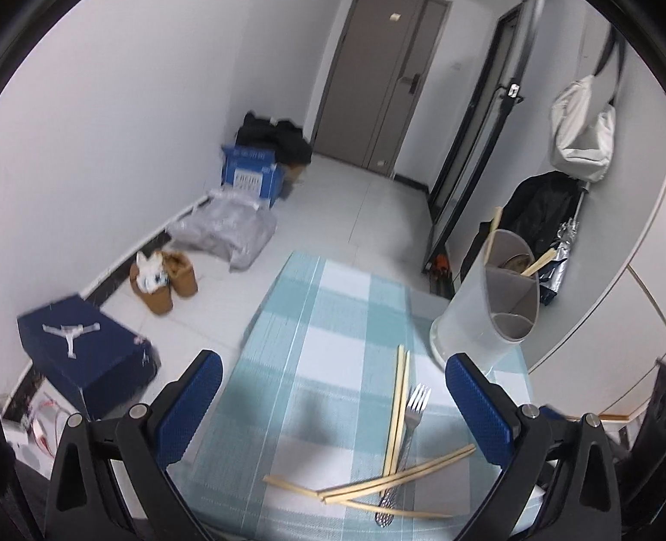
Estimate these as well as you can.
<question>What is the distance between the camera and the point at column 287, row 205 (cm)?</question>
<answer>146.1 cm</answer>
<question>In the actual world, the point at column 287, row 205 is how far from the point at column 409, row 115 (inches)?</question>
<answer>61.2 in</answer>
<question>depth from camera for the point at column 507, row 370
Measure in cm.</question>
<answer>34.2 cm</answer>
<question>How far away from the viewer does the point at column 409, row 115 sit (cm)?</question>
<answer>208.0 cm</answer>
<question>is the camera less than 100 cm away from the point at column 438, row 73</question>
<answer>No</answer>
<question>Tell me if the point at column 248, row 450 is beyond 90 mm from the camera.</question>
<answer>Yes</answer>
